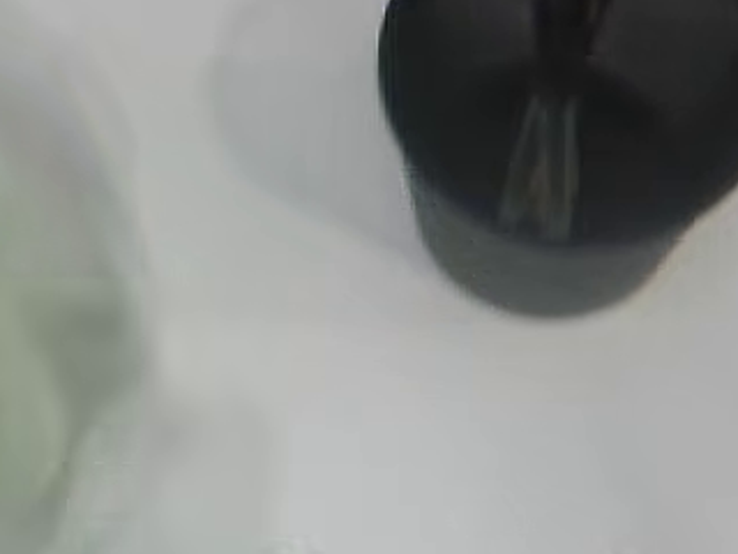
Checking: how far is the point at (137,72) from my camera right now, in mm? ~355 mm
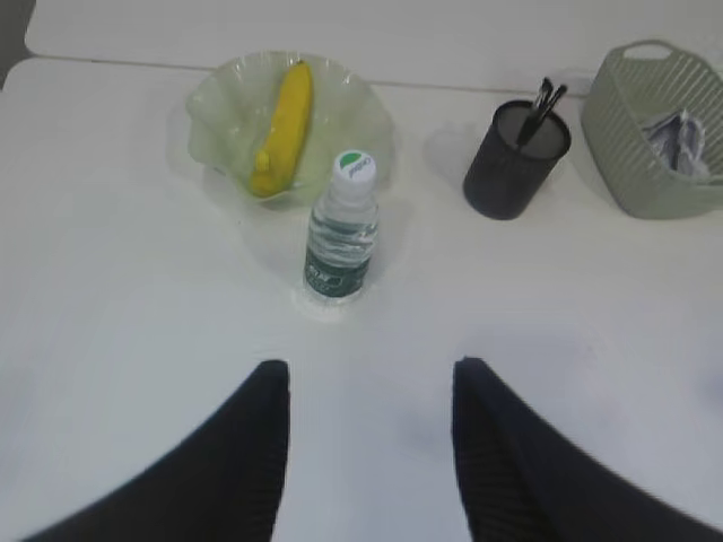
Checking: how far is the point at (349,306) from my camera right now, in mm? ~549 mm
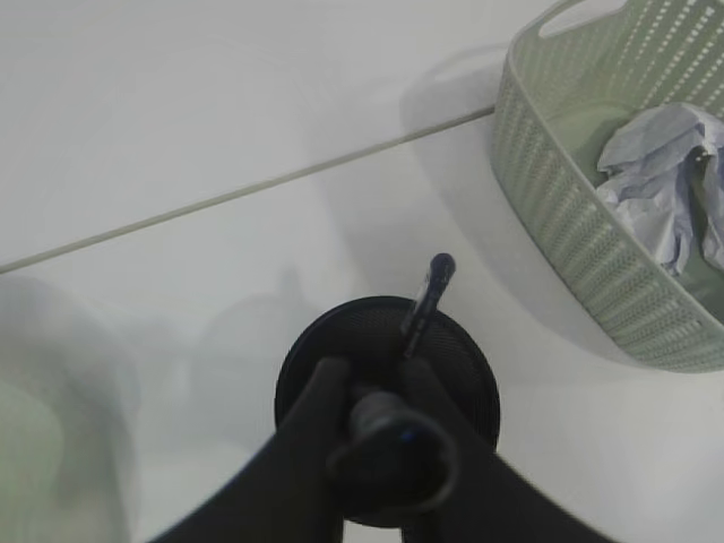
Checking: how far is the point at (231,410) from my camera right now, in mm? ~301 mm
